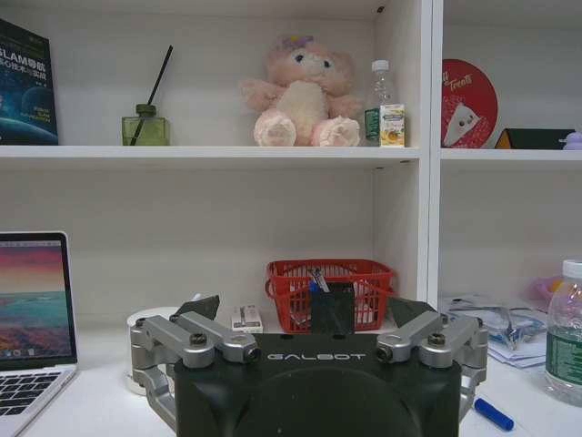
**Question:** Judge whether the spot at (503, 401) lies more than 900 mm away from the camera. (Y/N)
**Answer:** N

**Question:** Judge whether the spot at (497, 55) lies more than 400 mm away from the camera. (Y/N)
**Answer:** Y

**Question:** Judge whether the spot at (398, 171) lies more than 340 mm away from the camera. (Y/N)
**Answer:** Y

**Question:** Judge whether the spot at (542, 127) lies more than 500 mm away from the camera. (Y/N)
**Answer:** Y

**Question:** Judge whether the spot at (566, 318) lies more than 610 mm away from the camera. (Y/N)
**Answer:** N

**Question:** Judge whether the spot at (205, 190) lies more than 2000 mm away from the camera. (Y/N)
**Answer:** N

